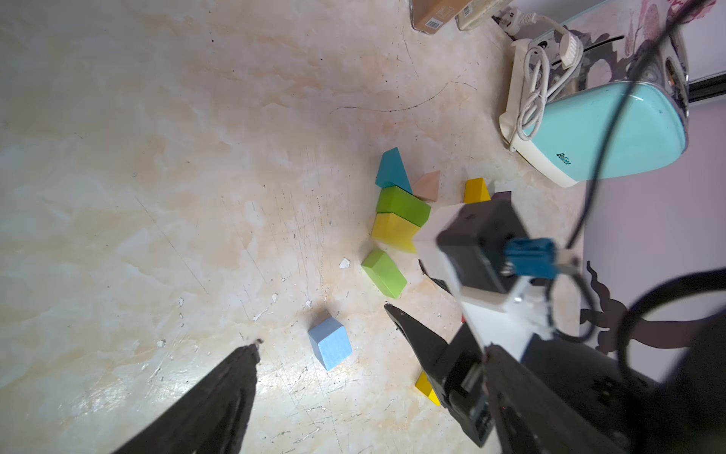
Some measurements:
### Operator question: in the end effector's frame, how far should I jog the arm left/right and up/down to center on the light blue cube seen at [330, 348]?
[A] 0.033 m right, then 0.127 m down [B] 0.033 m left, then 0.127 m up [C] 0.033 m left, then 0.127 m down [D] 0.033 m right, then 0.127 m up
[C] 0.033 m left, then 0.127 m down

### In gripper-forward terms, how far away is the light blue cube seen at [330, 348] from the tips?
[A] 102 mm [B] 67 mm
[A] 102 mm

